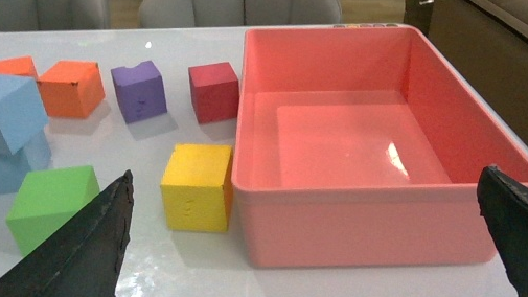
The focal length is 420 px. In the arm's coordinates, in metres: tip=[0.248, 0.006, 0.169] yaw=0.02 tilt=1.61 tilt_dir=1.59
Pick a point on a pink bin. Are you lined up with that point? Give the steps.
Pink bin: pixel (380, 145)
Going straight down, the gripper lands: below the picture
Gap right in the picture: about 0.138 m
Gap up in the picture: about 0.351 m
Picture right, in the arm's axes = (cos(yaw), sin(yaw)) = (cos(0.02), sin(0.02)) = (1.000, 0.020)
Picture up, in the arm's axes = (-sin(yaw), cos(yaw)) = (-0.020, 1.000)
Move = gap right * picture right + gap up * picture up = 0.138 * (1.000, 0.020) + 0.351 * (-0.020, 1.000) = (0.131, 0.354) m
Target = tip + move = (0.248, 0.006) + (0.131, 0.354) = (0.379, 0.360) m
Length of the move = sqrt(0.131^2 + 0.354^2) = 0.377 m
Lined up (within 0.02 m)? 0.377 >= 0.02, so no
